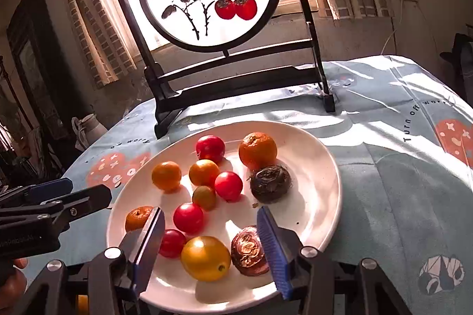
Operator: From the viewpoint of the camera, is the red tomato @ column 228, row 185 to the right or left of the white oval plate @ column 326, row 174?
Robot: Left
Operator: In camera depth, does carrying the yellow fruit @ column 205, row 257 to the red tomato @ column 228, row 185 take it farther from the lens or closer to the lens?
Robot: Farther
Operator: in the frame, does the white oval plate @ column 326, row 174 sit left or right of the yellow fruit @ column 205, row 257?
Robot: Right
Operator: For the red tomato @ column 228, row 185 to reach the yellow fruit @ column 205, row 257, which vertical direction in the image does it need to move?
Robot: Down
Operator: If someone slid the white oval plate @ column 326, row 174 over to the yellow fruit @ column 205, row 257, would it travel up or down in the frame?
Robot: Down
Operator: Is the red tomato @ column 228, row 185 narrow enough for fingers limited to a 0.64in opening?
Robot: No
